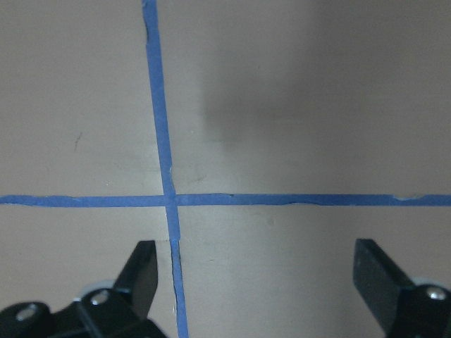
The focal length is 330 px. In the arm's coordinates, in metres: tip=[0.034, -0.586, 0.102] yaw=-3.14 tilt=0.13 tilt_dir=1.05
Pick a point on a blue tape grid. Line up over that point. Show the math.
Blue tape grid: pixel (170, 200)
Spot straight below the gripper: (257, 175)
Gap right in the image: about -0.071 m
Gap up in the image: about -0.023 m
Image right, in the arm's axes = (cos(yaw), sin(yaw)) = (cos(-3.14), sin(-3.14)) = (-1.000, -0.002)
Image up, in the arm's axes = (-sin(yaw), cos(yaw)) = (0.002, -1.000)
Move = gap right * image right + gap up * image up = -0.071 * (-1.000, -0.002) + (-0.023) * (0.002, -1.000) = (0.071, 0.023) m
Goal = tip + move = (0.034, -0.586) + (0.071, 0.023) = (0.105, -0.563) m
Distance to move = sqrt(0.071^2 + 0.023^2) = 0.075 m
Lined up to begin with (within 0.02 m)? 0.075 >= 0.02, so no
